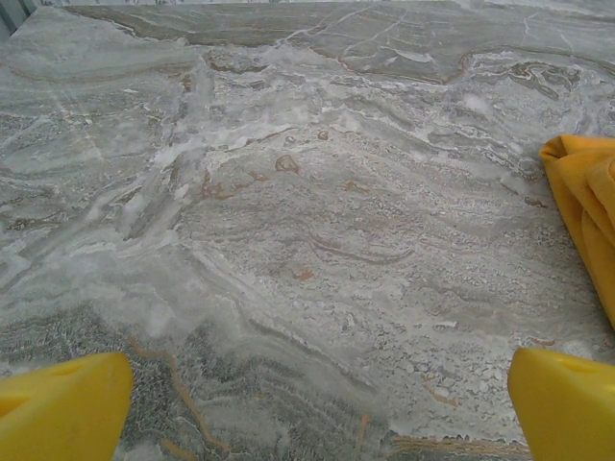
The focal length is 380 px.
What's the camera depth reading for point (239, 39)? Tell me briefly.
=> About 31.0 cm.
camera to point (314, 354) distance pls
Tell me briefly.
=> Looks like 15.4 cm.
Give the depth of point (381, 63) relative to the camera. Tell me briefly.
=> 28.8 cm.
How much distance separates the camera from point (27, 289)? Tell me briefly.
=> 17.2 cm, roughly.
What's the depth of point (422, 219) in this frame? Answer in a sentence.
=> The depth is 19.6 cm.
